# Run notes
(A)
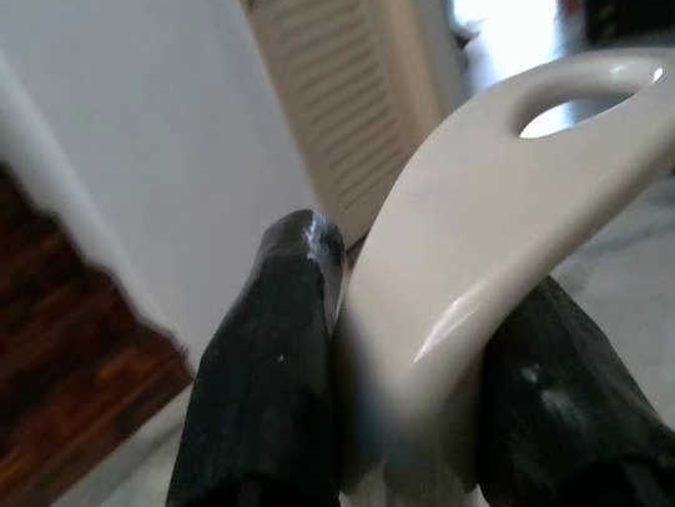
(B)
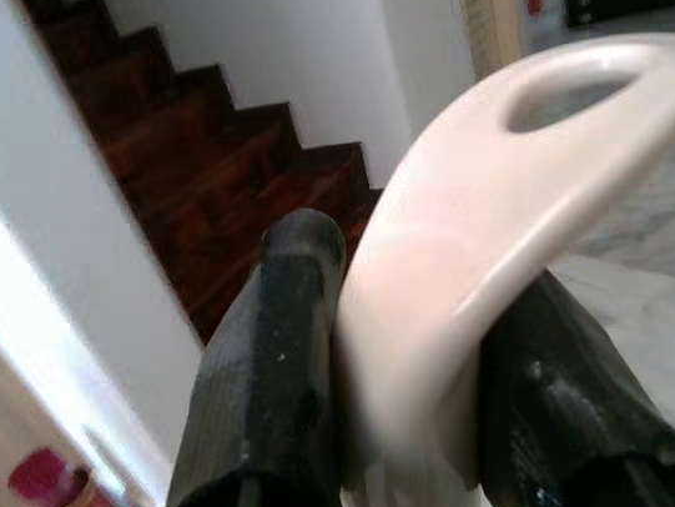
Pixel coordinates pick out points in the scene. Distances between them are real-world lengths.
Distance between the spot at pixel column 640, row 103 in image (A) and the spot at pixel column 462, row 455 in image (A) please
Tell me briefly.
That's roughly 49mm.
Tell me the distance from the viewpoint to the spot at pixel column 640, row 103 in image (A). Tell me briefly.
62mm from the camera.
